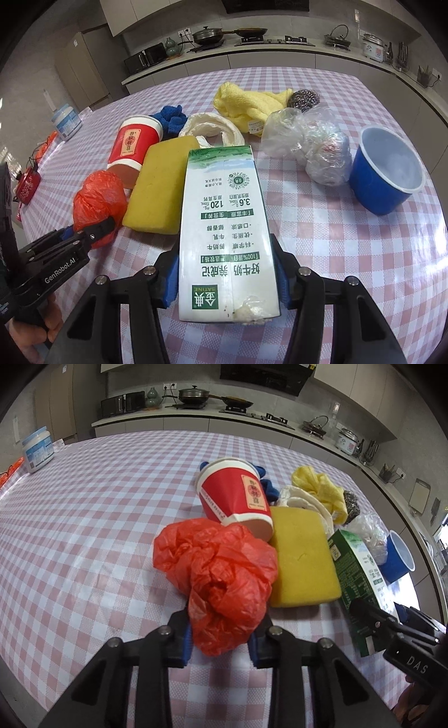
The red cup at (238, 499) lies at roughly 13.7 cm from the camera.
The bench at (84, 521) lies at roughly 17.0 cm from the camera.
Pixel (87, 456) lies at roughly 30.3 cm from the camera.
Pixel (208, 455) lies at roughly 31.2 cm from the camera.
